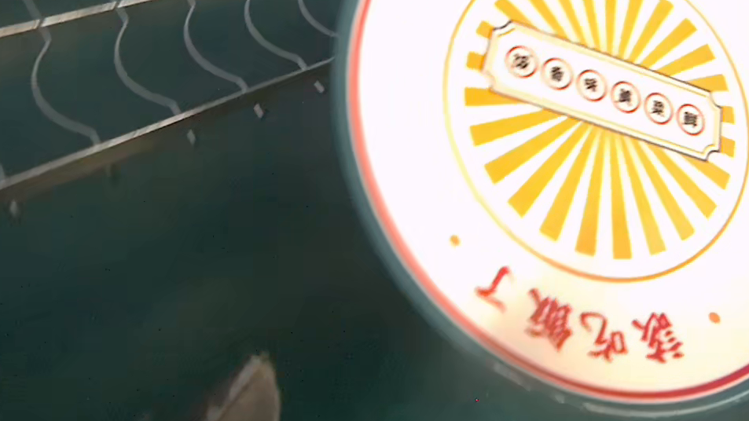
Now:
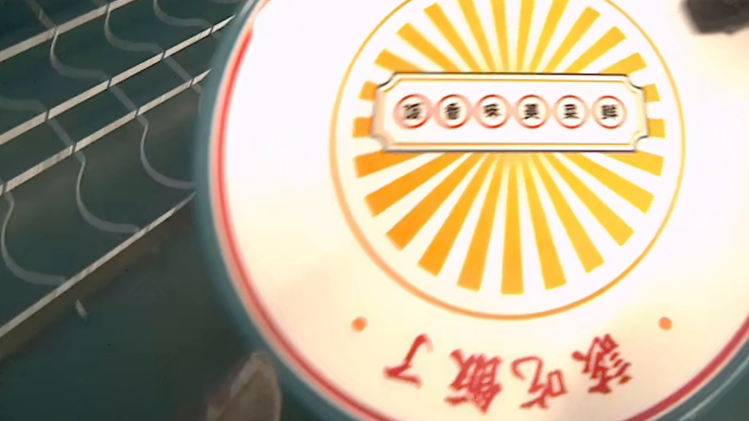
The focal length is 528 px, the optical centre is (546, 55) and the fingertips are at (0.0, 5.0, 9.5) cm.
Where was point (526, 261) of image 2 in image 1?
[600, 228]
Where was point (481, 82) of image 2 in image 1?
[585, 55]
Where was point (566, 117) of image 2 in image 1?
[653, 112]
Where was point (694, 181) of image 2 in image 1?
out of view
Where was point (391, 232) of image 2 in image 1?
[488, 166]
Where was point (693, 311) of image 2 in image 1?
[739, 314]
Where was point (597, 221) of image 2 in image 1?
[666, 212]
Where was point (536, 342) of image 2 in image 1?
[602, 301]
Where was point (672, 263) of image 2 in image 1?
[725, 267]
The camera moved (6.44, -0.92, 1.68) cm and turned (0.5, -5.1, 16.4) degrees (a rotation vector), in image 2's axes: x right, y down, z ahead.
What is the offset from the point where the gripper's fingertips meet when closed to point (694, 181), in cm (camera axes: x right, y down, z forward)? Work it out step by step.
Match in image 1: out of view, so can't triangulate
Estimated depth ≈ 17.5 cm
Right of the camera ≈ 4.9 cm
Down from the camera ≈ 3.9 cm
From the fingertips = (right, down, depth) - fingertips = (4.9, 3.9, 17.5) - (0.0, 5.0, 9.5) = (4.9, -1.1, 8.0) cm
Would closing now pinch that exact spot? no
